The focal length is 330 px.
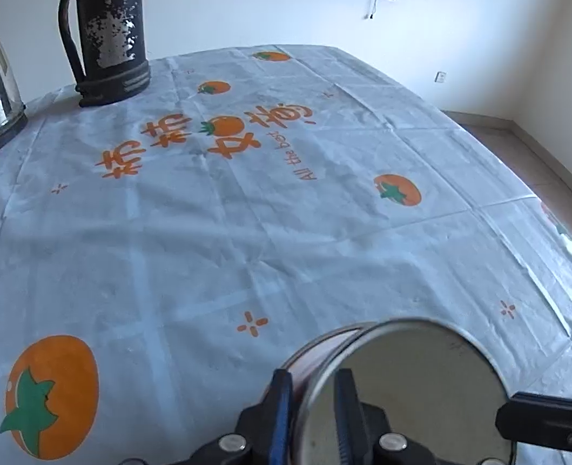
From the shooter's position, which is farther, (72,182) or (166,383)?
(72,182)

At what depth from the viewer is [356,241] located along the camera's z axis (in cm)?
27.5

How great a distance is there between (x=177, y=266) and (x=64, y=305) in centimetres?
10.0

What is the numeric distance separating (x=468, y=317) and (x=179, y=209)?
26.5cm

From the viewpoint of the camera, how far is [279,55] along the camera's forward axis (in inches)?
26.24

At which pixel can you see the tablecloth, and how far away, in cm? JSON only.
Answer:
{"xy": [266, 228], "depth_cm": 27.9}

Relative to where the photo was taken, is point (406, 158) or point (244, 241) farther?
point (406, 158)

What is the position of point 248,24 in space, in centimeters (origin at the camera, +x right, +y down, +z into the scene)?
(-22.5, -116.7, 156.7)

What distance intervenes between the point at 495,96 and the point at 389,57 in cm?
132.1

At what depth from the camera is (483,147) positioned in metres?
0.457

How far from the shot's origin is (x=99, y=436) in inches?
5.91

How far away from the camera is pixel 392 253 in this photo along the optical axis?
0.270m

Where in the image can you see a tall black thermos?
(108, 19)

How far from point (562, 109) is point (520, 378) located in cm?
334.1

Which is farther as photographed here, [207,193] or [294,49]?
[294,49]

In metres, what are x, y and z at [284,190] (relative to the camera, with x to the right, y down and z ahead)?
(-0.001, -0.041, 0.317)

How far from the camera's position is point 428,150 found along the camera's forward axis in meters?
0.415

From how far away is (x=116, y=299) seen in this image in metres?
0.220

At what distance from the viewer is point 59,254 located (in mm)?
246
